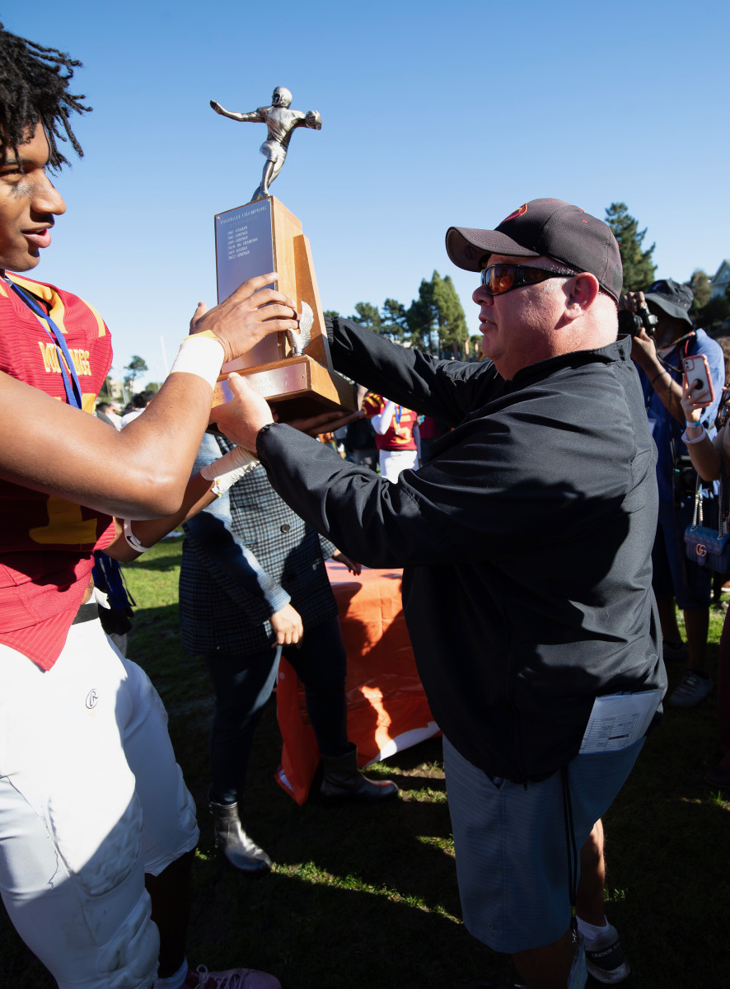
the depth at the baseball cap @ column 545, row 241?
39.5 inches or so.
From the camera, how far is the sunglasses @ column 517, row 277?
Roughly 40.5 inches.
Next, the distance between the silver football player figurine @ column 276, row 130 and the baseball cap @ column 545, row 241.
Roughly 25.5 inches in a straight line.
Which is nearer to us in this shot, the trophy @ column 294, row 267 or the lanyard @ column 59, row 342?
The lanyard, it seems.
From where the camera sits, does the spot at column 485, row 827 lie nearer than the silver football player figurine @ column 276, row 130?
Yes
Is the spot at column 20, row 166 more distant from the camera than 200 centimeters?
No
